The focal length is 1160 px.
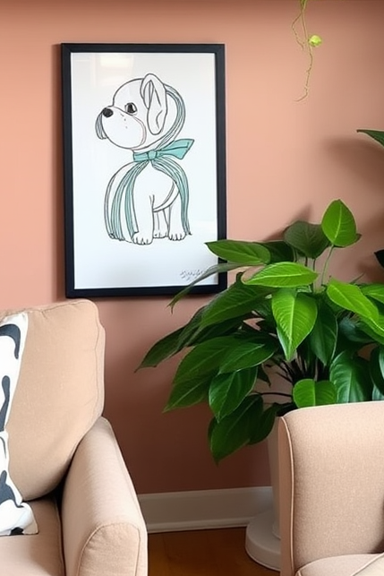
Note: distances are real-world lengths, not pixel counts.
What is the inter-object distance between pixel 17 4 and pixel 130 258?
731mm

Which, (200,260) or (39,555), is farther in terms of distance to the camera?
(200,260)

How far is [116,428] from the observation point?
3.25 metres

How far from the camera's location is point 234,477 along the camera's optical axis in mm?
3310

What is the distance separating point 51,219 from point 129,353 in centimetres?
42

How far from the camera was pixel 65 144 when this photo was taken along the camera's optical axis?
307cm

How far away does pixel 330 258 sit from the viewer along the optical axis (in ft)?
10.4

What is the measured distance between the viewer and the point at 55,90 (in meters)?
3.07

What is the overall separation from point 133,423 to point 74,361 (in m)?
0.84

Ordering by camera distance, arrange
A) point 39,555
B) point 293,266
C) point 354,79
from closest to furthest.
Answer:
point 39,555, point 293,266, point 354,79

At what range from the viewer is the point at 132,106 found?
3074 mm

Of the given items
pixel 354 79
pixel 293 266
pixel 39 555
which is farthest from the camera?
pixel 354 79

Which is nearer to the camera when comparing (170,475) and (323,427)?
(323,427)

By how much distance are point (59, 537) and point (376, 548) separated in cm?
60

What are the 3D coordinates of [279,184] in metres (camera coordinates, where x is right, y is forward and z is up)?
(0.24, 3.18, 0.29)

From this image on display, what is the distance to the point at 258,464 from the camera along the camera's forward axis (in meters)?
3.31

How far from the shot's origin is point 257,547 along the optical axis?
3.04 metres

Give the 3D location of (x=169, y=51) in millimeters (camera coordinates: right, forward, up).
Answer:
(-60, 3064, 630)

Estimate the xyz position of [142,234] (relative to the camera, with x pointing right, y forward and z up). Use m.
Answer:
(-0.13, 3.13, 0.15)

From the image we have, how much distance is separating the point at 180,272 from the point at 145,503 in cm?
66

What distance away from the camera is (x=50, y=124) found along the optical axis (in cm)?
309

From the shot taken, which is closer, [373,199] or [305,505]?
[305,505]

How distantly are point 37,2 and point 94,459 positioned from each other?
1.33m
